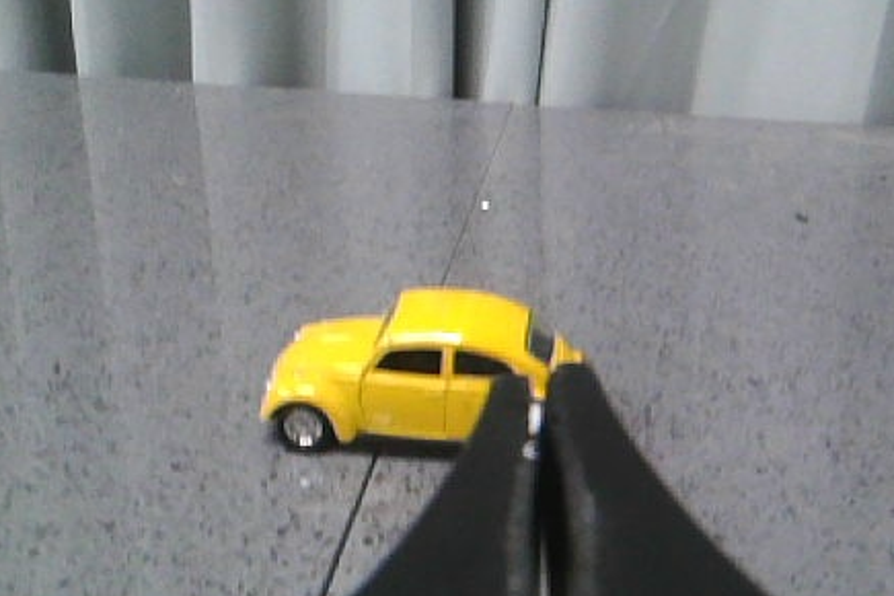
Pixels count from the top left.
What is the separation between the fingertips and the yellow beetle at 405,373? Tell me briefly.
Looks like 19.5cm.
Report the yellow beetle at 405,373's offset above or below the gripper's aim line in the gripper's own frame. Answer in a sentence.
Shift 9.4cm down.
